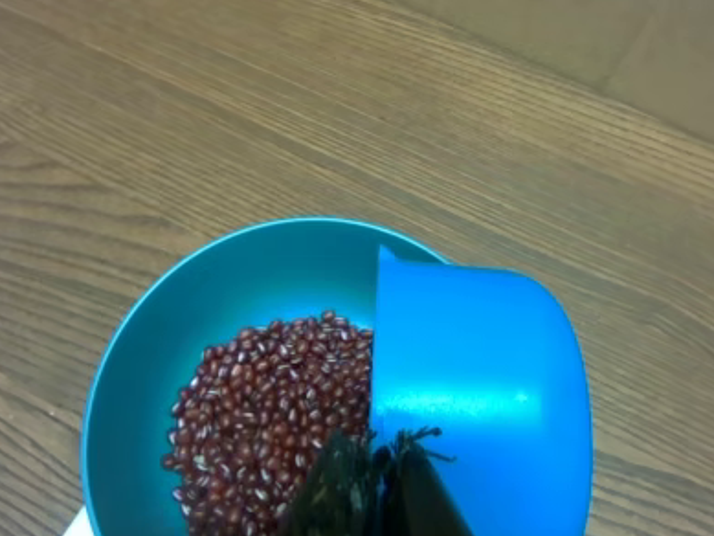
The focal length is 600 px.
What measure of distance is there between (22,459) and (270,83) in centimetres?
27.8

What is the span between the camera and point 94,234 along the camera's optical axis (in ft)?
1.194

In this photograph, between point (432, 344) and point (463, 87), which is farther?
point (463, 87)

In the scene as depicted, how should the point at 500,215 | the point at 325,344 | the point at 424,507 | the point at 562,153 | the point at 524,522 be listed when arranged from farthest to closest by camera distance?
the point at 562,153 > the point at 500,215 > the point at 325,344 > the point at 524,522 > the point at 424,507

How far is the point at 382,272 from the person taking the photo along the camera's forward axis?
0.140 m

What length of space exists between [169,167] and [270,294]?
0.147 metres

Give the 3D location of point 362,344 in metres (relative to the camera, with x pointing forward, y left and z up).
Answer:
(0.297, -0.003, -0.038)

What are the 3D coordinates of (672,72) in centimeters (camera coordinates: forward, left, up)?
(41.5, -23.0, 14.2)

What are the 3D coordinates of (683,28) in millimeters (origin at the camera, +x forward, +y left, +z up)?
(388, -223, 163)

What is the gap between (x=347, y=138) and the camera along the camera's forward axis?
0.411m

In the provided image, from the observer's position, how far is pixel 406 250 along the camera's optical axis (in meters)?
0.261

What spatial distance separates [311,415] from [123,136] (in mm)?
238

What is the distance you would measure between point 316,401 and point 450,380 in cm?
16.7

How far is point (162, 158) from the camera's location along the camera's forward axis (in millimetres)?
392

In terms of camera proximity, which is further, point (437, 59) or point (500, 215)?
point (437, 59)

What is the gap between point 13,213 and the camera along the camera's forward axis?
0.366 metres

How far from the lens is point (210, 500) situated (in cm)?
25.3

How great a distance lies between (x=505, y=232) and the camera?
1.275 feet

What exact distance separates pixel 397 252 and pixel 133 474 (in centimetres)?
13.8

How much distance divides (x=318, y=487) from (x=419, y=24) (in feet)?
1.487

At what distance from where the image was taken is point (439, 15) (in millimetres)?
469

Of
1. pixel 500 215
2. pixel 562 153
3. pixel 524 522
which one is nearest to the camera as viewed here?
pixel 524 522
